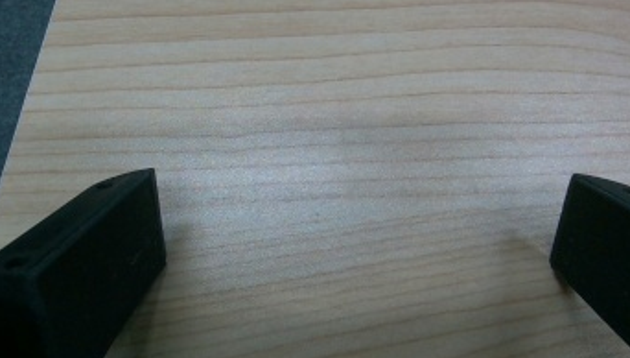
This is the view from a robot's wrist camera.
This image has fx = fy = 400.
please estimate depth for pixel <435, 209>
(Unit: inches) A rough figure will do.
Somewhere near 4 inches.
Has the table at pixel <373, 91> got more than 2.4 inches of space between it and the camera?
yes
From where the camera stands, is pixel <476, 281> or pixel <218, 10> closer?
That's pixel <476, 281>.
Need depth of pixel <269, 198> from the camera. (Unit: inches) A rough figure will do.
It's roughly 4 inches from the lens.
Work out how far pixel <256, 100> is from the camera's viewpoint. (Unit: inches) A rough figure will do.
It's roughly 5 inches from the lens.
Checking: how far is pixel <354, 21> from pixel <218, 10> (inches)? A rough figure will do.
Around 2 inches.
